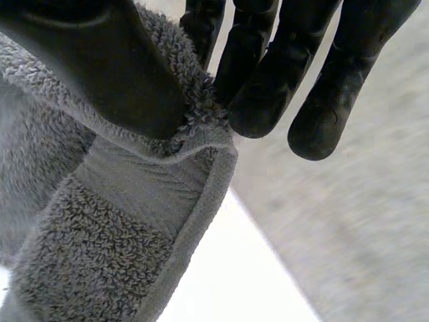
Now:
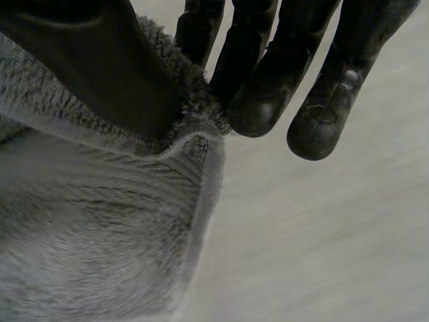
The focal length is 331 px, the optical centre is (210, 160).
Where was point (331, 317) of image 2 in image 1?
out of view
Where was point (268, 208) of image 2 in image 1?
[377, 149]
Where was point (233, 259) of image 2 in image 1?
[360, 204]
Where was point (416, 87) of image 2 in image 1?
out of view
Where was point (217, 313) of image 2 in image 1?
[360, 254]
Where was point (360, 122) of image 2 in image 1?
out of view
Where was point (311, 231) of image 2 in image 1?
[427, 156]
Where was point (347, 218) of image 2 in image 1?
out of view
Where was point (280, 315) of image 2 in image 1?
[422, 240]
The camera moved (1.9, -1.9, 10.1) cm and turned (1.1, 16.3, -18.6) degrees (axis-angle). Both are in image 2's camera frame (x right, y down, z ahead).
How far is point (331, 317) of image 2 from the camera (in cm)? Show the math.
In image 1: out of view, so can't triangulate
Depth ≈ 50.9 cm
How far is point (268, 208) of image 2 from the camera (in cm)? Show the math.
In image 1: (377, 149)
Lens distortion: small
Without the rotation = (377, 149) rotated by (-1.1, -16.3, 18.6) degrees = (267, 191)
Parallax in y = 191 - 208 = -17 px
Pixels from centre = 191 - 160 = 31 px
Depth = (focal length · move down - pixels from centre · move ahead) / parallax = (331 · (-1.9) - 31 · 10.1) / (-17) = (-628.9 - 313.1) / (-17) = -942 / (-17) = 55.4 cm
